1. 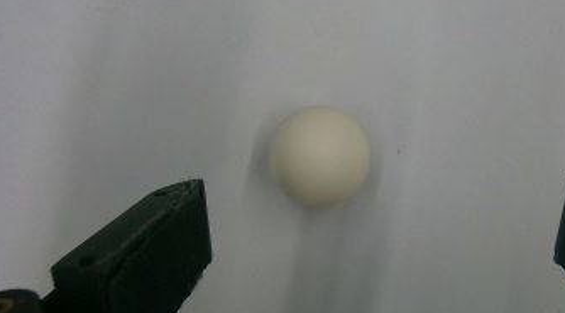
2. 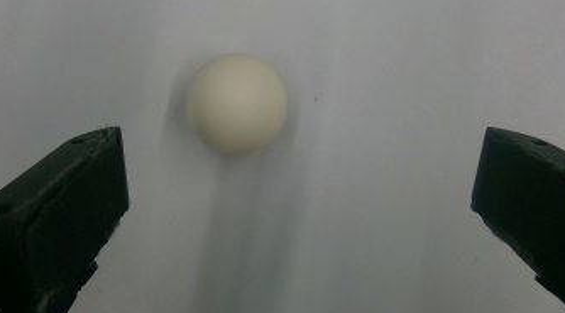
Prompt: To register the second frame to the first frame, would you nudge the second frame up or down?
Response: down

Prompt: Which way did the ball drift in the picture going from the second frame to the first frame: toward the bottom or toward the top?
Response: toward the bottom

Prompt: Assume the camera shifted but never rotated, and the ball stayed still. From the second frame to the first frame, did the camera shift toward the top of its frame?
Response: yes

